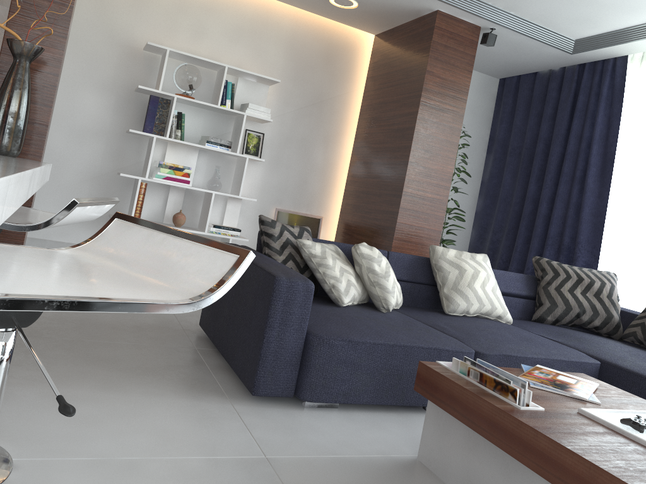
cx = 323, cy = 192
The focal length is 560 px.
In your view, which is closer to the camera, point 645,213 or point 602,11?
point 602,11

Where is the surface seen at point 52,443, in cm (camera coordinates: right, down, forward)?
(-75, 70, 155)

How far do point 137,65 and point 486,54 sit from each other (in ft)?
10.6

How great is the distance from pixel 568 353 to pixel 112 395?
2.18m

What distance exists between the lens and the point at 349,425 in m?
2.11

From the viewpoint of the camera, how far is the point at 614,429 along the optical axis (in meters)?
1.55

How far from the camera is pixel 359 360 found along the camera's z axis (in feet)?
7.36

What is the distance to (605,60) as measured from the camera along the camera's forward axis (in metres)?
4.93

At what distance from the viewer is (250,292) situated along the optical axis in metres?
2.37

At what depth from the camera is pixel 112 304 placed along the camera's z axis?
0.66 m

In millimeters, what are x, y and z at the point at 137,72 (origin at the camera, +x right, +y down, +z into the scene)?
(-1574, -1014, 4720)

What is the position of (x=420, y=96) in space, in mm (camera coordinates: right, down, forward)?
(792, -777, 4526)

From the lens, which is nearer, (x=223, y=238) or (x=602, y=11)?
(x=602, y=11)

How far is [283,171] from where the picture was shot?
17.4ft

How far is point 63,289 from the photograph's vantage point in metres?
0.67

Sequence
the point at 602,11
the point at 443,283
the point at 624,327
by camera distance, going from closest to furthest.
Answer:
the point at 443,283 → the point at 624,327 → the point at 602,11

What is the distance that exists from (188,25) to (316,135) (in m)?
1.53

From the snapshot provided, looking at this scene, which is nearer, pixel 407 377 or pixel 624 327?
pixel 407 377

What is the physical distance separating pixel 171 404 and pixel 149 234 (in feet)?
4.09

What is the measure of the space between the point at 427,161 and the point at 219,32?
7.13 feet

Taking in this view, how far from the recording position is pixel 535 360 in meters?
2.64

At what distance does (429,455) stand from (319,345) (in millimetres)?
561

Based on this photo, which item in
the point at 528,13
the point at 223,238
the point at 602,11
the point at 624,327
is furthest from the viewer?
the point at 223,238
